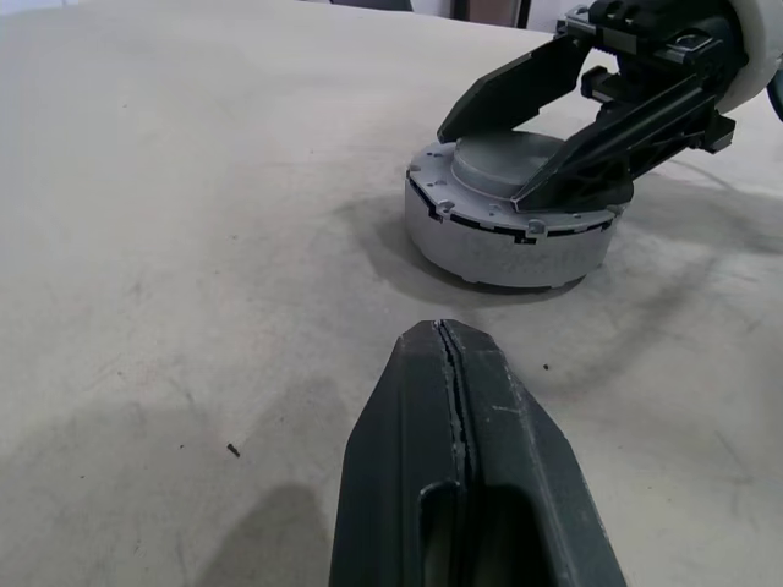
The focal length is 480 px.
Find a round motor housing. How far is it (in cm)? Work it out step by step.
Pixel: (466, 226)
Opposite edges: (405, 197), (617, 220)
Size in pixels = √((617 - 405)² + (220 - 197)²) = 213 px
Real size ≈ 8.0 cm
Distance from the camera = focal length × real size / size in pixels = 480 × 8.0 / 213 = 18.0 cm
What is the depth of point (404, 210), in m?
0.219
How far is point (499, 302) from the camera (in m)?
0.178
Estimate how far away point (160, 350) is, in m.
0.153
